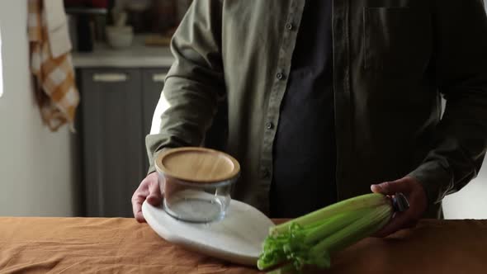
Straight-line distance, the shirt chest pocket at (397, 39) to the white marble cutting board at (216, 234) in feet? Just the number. 1.9
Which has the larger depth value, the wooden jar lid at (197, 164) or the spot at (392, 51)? spot at (392, 51)
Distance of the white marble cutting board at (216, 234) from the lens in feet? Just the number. 5.3
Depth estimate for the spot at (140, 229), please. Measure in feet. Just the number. 5.5
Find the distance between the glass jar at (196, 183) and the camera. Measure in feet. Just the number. 5.2
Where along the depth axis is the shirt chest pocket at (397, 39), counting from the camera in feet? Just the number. 6.2
